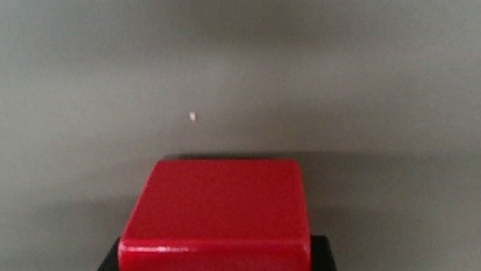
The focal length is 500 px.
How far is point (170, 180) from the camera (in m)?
0.156
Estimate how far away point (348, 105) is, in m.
0.169
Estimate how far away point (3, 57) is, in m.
0.166
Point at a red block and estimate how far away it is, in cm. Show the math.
Position in the image: (214, 248)
Edges: (120, 269), (310, 269)
Apparent span = 310 - 120 = 190 px
True span: about 4.8 cm
Depth = focal length * true span / apparent span = 500 * 4.8 / 190 = 12.6 cm
